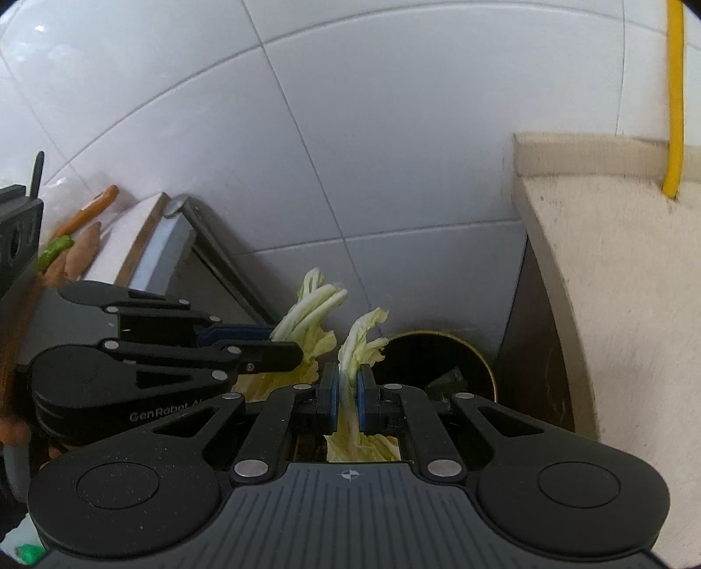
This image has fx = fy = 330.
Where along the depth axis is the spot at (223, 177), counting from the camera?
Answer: 30.1 centimeters
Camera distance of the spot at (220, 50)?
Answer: 18.8 centimeters
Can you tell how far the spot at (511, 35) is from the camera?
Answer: 16.2 centimeters
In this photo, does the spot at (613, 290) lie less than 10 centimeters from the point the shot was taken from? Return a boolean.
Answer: false
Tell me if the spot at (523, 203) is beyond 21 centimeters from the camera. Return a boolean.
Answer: true
